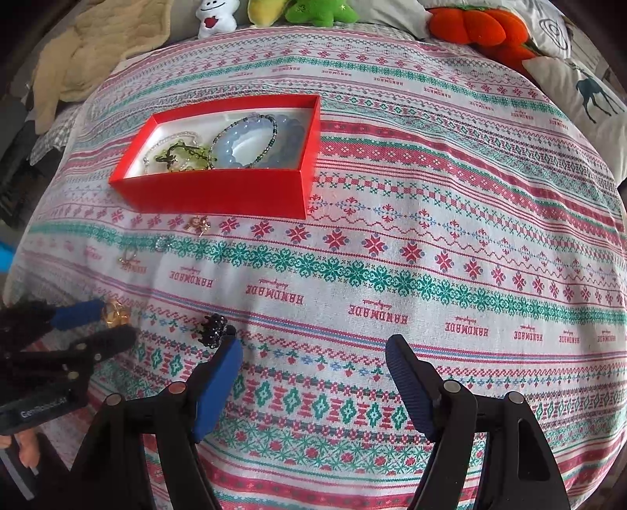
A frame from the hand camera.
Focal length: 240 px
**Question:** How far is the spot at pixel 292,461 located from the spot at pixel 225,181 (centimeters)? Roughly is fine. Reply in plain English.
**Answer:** The distance separating the spot at pixel 292,461 and the spot at pixel 225,181 is roughly 19 centimeters.

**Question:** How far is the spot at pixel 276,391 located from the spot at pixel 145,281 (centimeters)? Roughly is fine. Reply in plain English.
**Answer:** The distance separating the spot at pixel 276,391 and the spot at pixel 145,281 is roughly 14 centimeters.

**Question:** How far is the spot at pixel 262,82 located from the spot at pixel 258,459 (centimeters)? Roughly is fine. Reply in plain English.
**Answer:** The distance separating the spot at pixel 262,82 and the spot at pixel 258,459 is roughly 39 centimeters.

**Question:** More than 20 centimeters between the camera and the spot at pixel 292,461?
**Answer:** No

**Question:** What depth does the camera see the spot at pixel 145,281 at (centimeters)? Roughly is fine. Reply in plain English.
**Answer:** From where the picture was taken, the spot at pixel 145,281 is about 17 centimeters away.

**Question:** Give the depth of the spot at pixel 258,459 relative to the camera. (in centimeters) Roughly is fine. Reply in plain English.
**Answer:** Measured from the camera, the spot at pixel 258,459 is 12 centimeters away.

